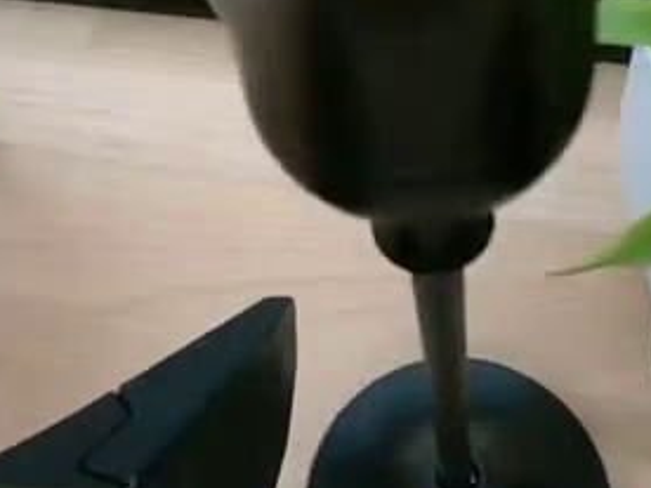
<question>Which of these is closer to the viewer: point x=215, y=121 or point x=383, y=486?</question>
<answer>point x=383, y=486</answer>
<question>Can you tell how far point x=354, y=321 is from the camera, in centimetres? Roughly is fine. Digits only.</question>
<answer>21</answer>
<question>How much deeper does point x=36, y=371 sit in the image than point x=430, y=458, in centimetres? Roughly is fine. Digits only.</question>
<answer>4</answer>
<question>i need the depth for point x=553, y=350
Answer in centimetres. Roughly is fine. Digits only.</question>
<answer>19</answer>
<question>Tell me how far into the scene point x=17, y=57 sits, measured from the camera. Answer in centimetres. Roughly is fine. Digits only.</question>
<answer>27</answer>
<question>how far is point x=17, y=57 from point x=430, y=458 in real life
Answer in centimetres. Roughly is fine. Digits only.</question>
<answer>20</answer>
